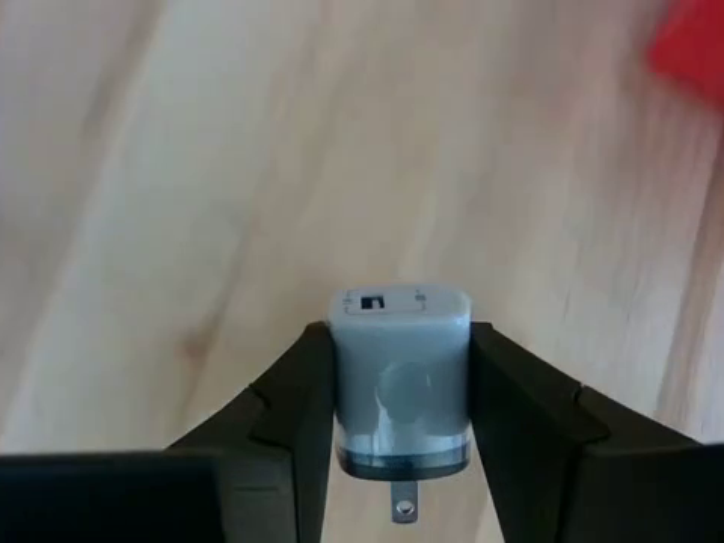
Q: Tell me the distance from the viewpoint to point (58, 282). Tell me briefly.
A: About 14 centimetres from the camera.
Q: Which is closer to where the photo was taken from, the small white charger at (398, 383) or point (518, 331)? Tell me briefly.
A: That would be the small white charger at (398, 383).
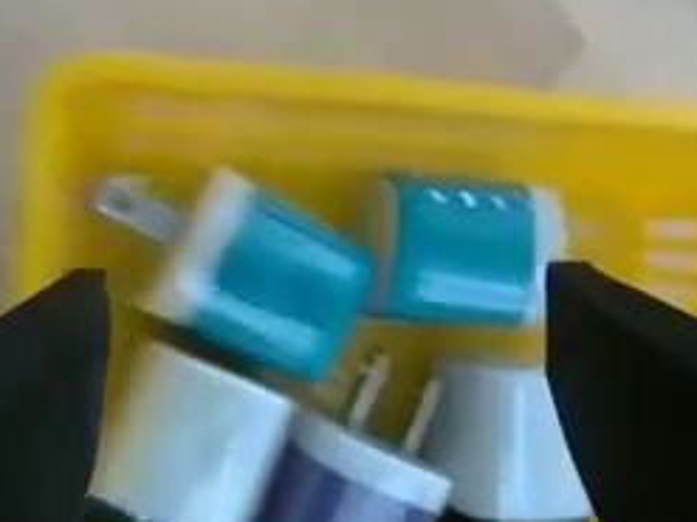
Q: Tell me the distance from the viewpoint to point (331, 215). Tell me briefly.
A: About 19 centimetres from the camera.
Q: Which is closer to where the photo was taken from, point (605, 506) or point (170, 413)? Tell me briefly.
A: That would be point (605, 506).
